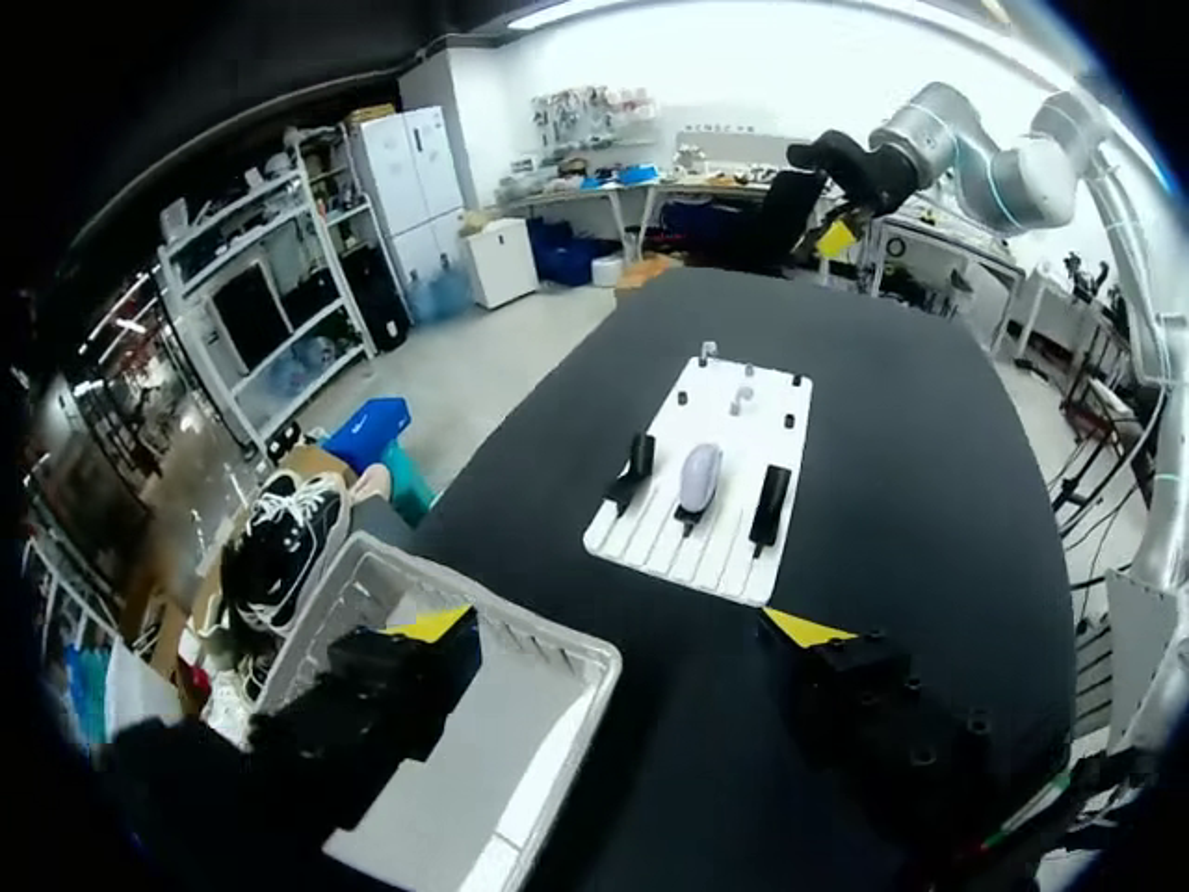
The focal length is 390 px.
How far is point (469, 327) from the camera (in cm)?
256.4
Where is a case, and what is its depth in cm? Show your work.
Location: (701, 476)
Edges: (692, 517), (705, 442)
Size in the image = sqrt((705 - 692)^2 + (517 - 442)^2) = 76 px
Real size: about 5.9 cm
Distance = focal length * real size / size in the image = 390 * 5.9 / 76 = 30.3 cm
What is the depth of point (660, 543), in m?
0.312
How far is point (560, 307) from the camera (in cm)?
252.1
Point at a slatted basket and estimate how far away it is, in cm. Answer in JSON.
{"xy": [560, 655], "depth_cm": 22.2}
